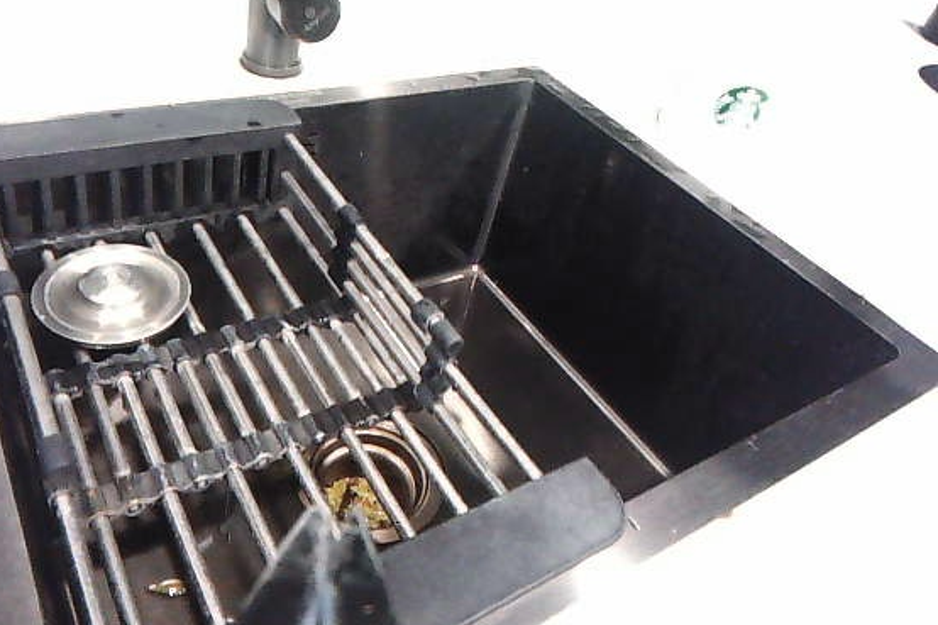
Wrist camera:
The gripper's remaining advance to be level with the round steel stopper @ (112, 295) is 0.304 m.
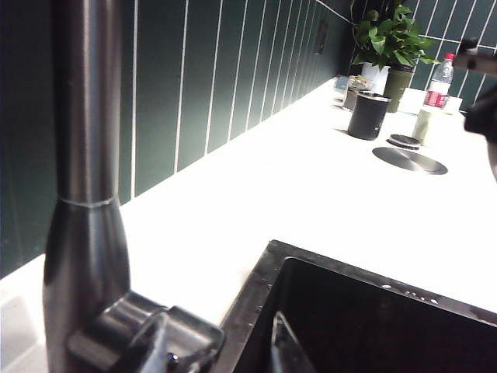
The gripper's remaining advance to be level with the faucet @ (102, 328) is 0.047 m.
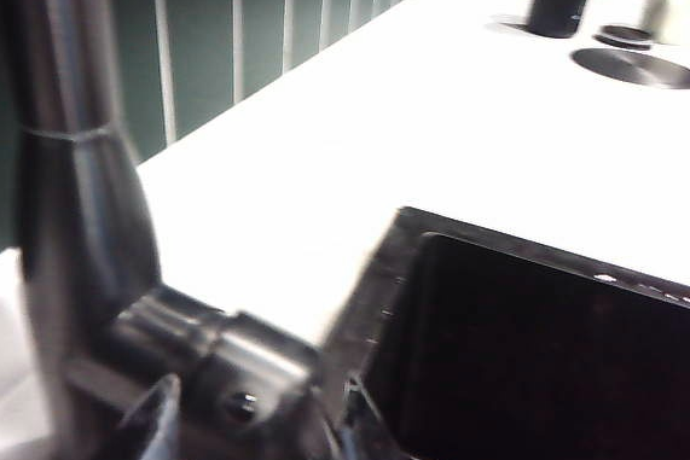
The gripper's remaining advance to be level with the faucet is 0.050 m.
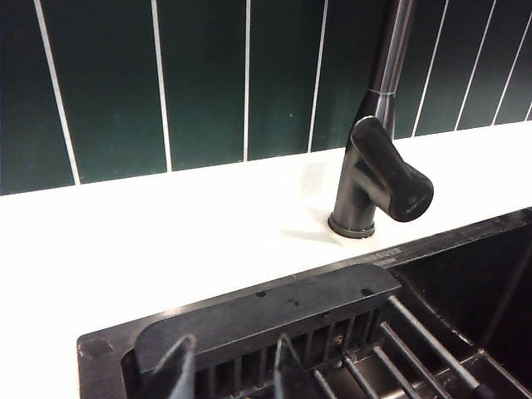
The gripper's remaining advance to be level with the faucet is 0.196 m.
